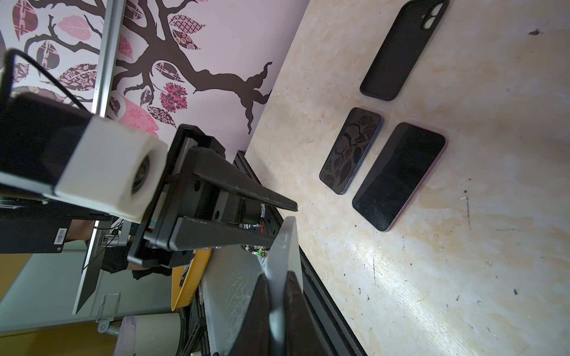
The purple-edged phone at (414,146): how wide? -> 6.7 cm
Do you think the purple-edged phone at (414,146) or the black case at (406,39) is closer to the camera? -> the purple-edged phone
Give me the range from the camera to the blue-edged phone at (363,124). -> 35.1 cm
